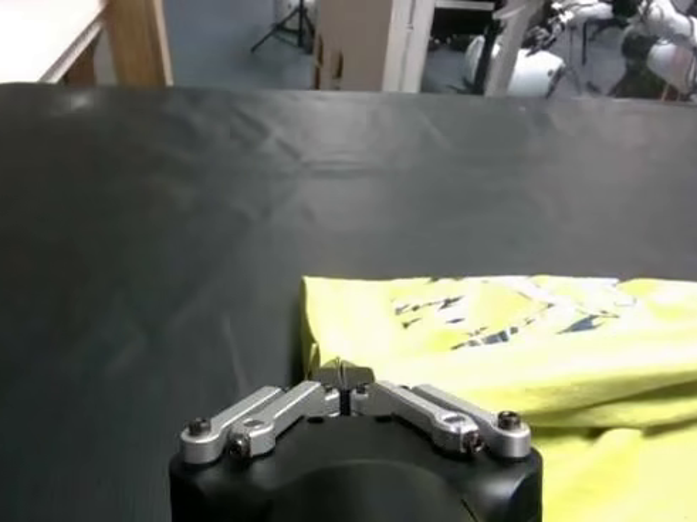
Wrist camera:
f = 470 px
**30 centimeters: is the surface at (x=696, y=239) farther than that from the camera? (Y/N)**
Y

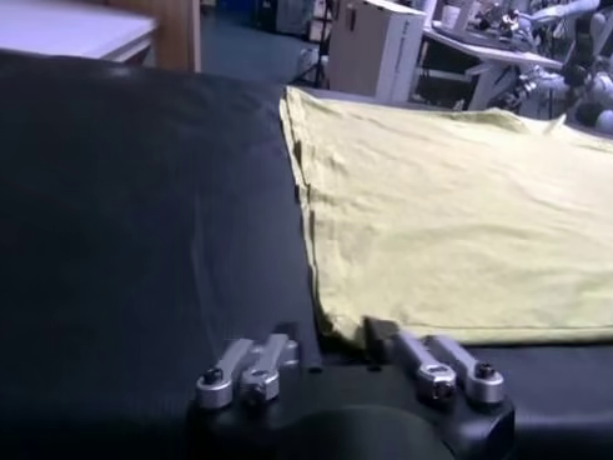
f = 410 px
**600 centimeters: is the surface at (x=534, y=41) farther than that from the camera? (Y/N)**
N

